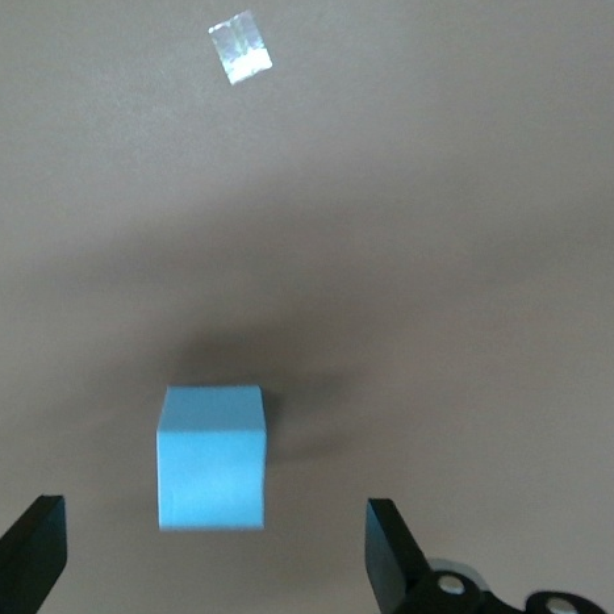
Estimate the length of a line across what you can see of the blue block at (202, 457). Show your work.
Physical size ~ 5.5 cm
Edge pixels: (156, 458), (265, 457)
Size in pixels = sqrt((265 - 156)**2 + (458 - 457)**2) = 109 px
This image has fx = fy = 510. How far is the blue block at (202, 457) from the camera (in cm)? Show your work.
Depth = focal length * physical size / size in pixels = 510 * 5.5 / 109 = 25.7 cm
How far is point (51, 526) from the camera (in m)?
0.140
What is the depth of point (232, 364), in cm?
32.1
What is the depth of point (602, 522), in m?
0.374
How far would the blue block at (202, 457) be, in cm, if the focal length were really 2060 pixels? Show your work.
Depth = focal length * physical size / size in pixels = 2060 * 5.5 / 109 = 103.9 cm
